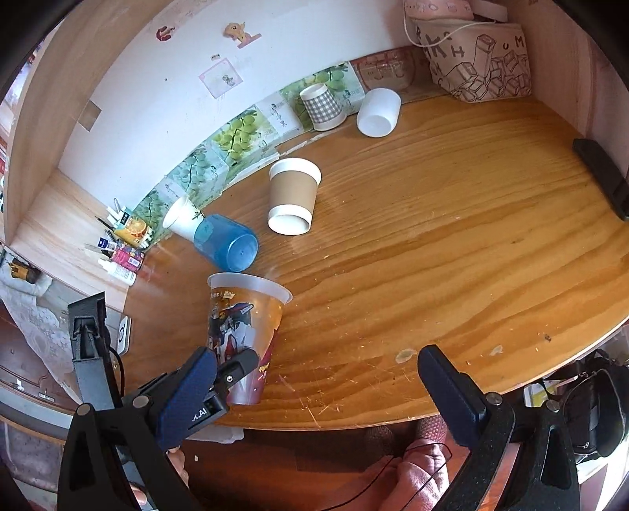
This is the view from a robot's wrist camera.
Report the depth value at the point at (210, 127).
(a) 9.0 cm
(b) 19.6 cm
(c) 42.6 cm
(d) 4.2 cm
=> c
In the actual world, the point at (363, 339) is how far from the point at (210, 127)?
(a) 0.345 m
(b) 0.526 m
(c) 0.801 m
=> b
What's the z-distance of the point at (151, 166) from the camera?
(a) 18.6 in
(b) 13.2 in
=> a
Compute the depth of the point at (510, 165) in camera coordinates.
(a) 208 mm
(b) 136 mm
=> a
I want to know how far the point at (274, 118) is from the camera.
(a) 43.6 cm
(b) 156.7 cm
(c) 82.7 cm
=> a
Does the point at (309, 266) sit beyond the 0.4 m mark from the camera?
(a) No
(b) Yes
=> a
